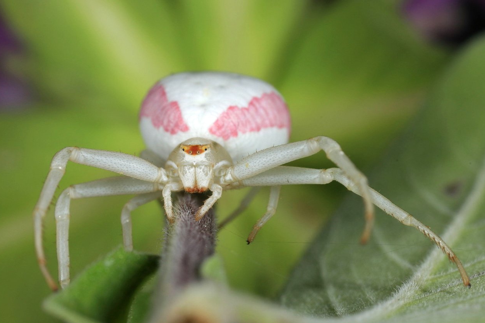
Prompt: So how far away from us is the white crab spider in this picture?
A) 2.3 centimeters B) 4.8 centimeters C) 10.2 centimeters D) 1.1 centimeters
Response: B

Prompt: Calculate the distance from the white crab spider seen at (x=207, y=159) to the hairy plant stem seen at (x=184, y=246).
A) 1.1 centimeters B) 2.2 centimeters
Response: A

